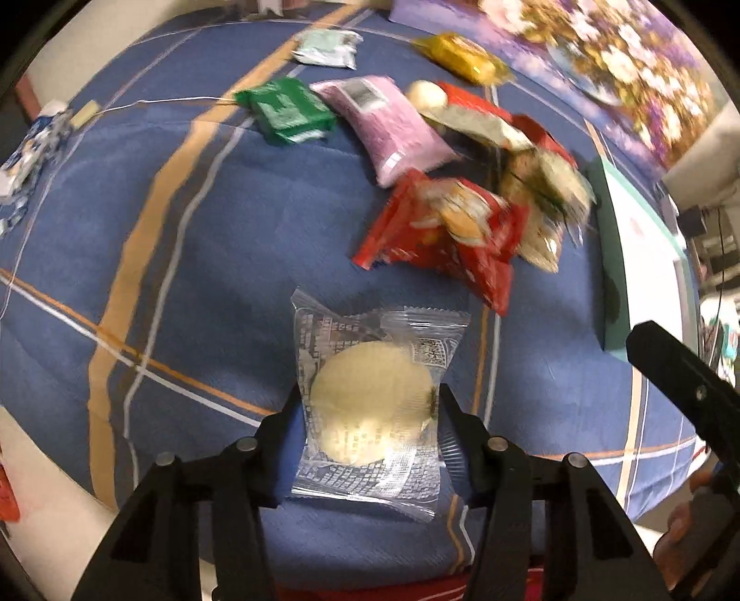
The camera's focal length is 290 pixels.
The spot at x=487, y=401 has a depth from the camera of 176 millimetres.
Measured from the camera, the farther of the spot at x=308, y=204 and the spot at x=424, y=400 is the spot at x=308, y=204.
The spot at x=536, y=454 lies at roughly 170 millimetres from the camera.
